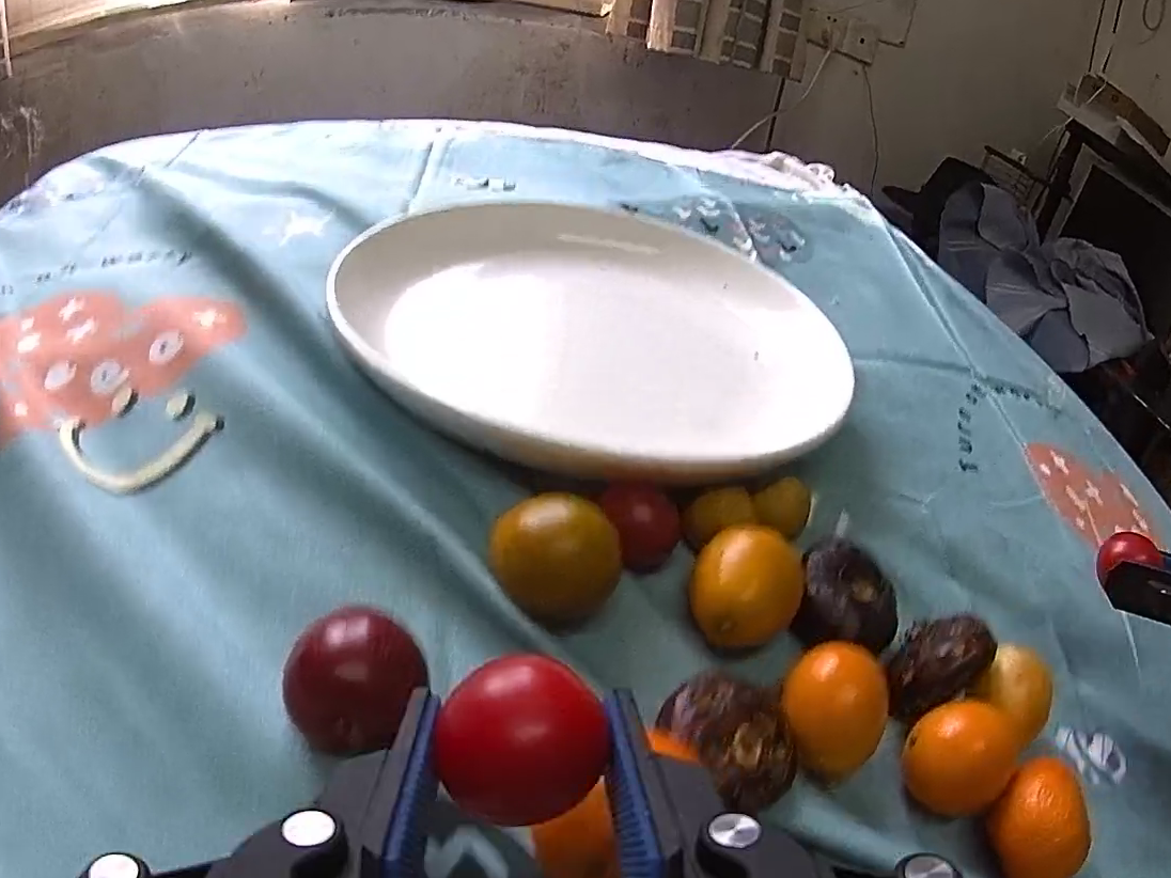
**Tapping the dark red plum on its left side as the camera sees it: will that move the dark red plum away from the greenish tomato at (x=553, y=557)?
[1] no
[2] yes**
[1] no

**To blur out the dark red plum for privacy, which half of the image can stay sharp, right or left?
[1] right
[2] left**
[1] right

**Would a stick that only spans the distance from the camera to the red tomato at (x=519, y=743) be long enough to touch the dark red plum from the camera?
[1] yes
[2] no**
[2] no

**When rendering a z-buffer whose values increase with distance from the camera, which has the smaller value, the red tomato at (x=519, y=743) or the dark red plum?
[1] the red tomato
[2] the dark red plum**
[1] the red tomato

